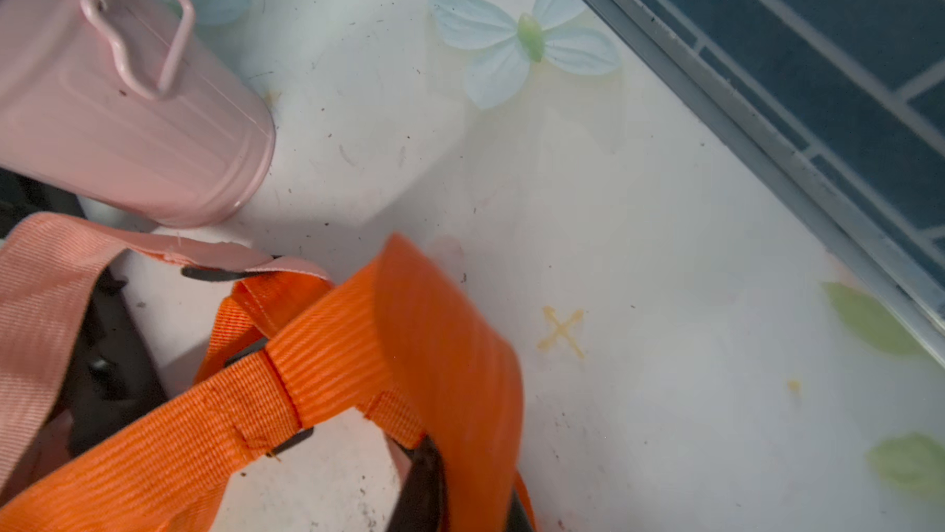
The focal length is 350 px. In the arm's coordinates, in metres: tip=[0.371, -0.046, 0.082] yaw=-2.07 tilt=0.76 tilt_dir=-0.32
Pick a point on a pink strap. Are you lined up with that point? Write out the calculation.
Pink strap: pixel (68, 251)
Spot straight below the gripper: (450, 447)
Offset right in the image ≈ -0.181 m
Offset up in the image ≈ 0.063 m
Image right, in the arm's axes = (cos(yaw), sin(yaw)) = (cos(-2.07), sin(-2.07)) = (-0.479, -0.878)
Image up, in the arm's axes = (-sin(yaw), cos(yaw)) = (0.878, -0.479)
Move = offset right × image right + offset up × image up = -0.181 × (-0.479, -0.878) + 0.063 × (0.878, -0.479) = (0.142, 0.129) m
New position = tip + move = (0.371, -0.046) + (0.142, 0.129) = (0.513, 0.083) m
Distance to move = √(0.142² + 0.129²) = 0.192 m
Lined up (within 0.02 m)? 0.192 ≥ 0.02, so no
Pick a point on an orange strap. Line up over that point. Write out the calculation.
Orange strap: pixel (113, 495)
Spot straight below the gripper: (450, 447)
Offset right in the image ≈ -0.130 m
Offset up in the image ≈ -0.027 m
Image right, in the arm's axes = (cos(yaw), sin(yaw)) = (cos(-2.07), sin(-2.07)) = (-0.479, -0.878)
Image up, in the arm's axes = (-sin(yaw), cos(yaw)) = (0.878, -0.479)
Move = offset right × image right + offset up × image up = -0.130 × (-0.479, -0.878) + (-0.027) × (0.878, -0.479) = (0.039, 0.127) m
New position = tip + move = (0.371, -0.046) + (0.039, 0.127) = (0.410, 0.081) m
Distance to move = √(0.039² + 0.127²) = 0.133 m
Already lined up (within 0.02 m)? 0.133 ≥ 0.02, so no
